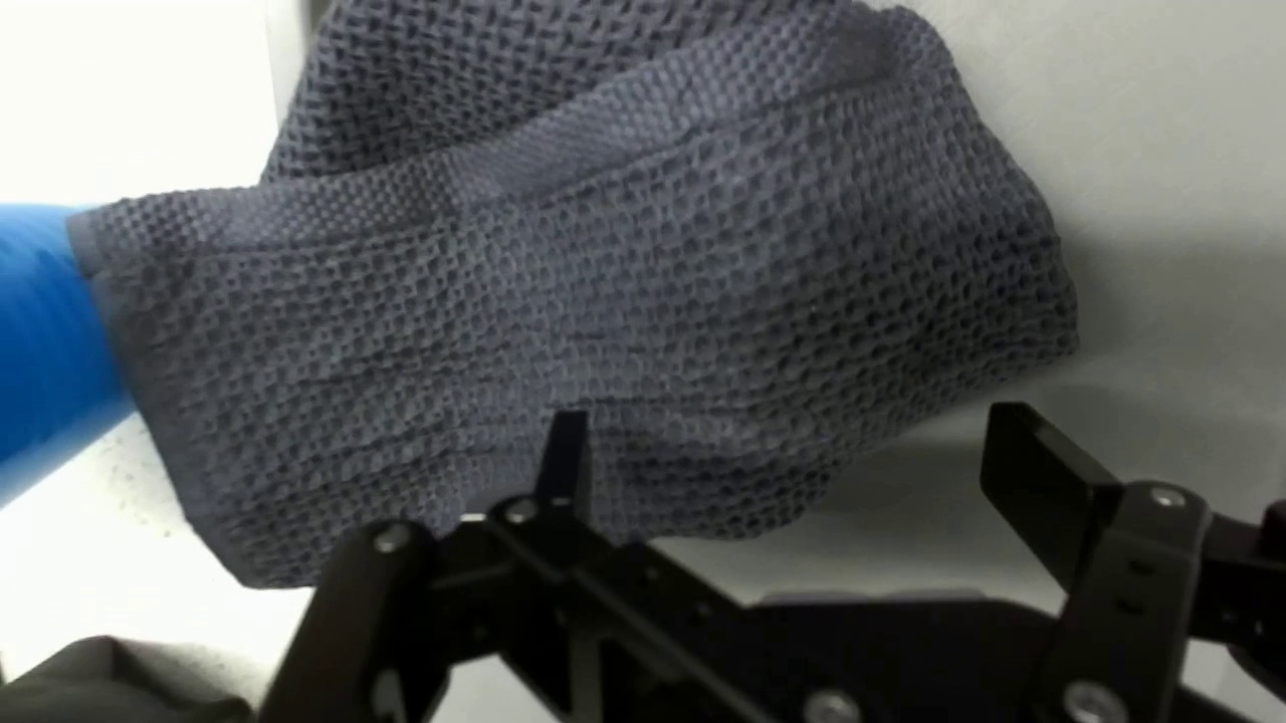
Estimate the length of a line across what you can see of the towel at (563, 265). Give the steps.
Real span: about 22.1 cm
Edges: (103, 317), (1049, 212)
Apparent span = sqrt((1049 - 103)^2 + (317 - 212)^2) = 952 px
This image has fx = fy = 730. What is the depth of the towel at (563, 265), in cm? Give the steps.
Depth = focal length * real span / apparent span = 730 * 22.1 / 952 = 16.9 cm
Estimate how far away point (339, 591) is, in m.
0.09
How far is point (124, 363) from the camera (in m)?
0.17
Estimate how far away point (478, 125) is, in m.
0.17
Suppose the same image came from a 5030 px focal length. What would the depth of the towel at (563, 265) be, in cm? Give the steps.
Depth = focal length * real span / apparent span = 5030 * 22.1 / 952 = 116.8 cm
